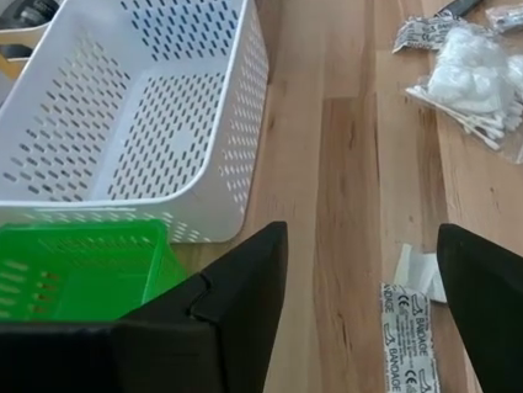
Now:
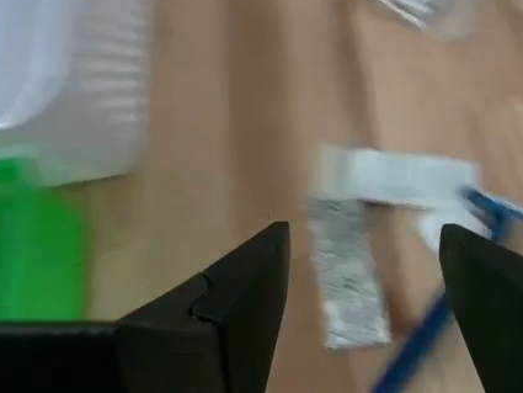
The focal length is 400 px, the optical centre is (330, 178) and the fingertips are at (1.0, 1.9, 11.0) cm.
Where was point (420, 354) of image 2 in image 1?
out of view
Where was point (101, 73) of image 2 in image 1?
[233, 161]
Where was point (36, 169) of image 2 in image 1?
[169, 229]
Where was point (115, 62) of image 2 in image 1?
[240, 151]
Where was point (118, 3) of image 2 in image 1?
[248, 103]
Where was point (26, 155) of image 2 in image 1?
[166, 219]
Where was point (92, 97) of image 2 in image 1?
[226, 181]
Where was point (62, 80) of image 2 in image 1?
[207, 165]
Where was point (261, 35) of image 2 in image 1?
[355, 139]
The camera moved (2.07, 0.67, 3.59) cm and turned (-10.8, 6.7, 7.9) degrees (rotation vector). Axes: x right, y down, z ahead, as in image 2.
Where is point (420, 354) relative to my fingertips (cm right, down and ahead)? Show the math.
Same point in image 1: out of view, so can't triangulate
Depth by eye ~ 19.1 cm
Right of the camera = (x - centre x) * depth / focal length = (420 - 330) * 19.1 / 400 = 4.3 cm
Down from the camera = (y - centre y) * depth / focal length = (354 - 178) * 19.1 / 400 = 8.4 cm
Offset = (right, down, depth) - fingertips = (4.3, 8.4, 19.1) - (1.0, 1.9, 11.0) = (3.3, 6.5, 8.1) cm
Between the fingers? no
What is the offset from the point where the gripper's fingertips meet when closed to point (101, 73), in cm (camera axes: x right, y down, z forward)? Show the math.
Same point in image 1: (233, 161)
Lens distortion: small
Without the rotation = (233, 161) rotated by (10.8, -6.7, -7.9) degrees = (172, 100)
Parallax in x = 172 - 101 = 71 px
Pixels from centre = 172 - 330 = -158 px
Depth = (focal length * move right - pixels from centre * move ahead) / parallax = (400 * 2.07 - (-158) * 3.59) / 71 = (828 - (-567.22)) / 71 = 1395.22 / 71 = 19.7 cm
Right of the camera = (x - centre x) * depth / focal length = (101 - 330) * 19.7 / 400 = -11.3 cm
Down from the camera = (y - centre y) * depth / focal length = (73 - 178) * 19.7 / 400 = -5.2 cm
Offset = (right, down, depth) - fingertips = (-11.3, -5.2, 19.7) - (1.0, 1.9, 11.0) = (-12.3, -7.1, 8.7) cm
Between the fingers? no
